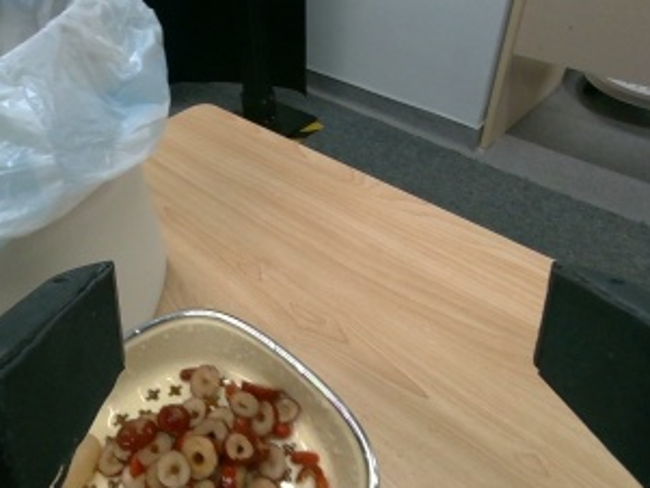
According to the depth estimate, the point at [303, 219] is 480 millimeters from the camera.
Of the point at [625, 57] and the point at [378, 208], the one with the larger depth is the point at [625, 57].
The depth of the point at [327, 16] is 1704 millimeters.
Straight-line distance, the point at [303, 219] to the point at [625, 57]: 1165 millimeters.
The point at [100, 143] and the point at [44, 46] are 49 millimeters apart.
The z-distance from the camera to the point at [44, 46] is 208 millimeters.
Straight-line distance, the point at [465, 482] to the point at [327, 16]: 1712 millimeters.
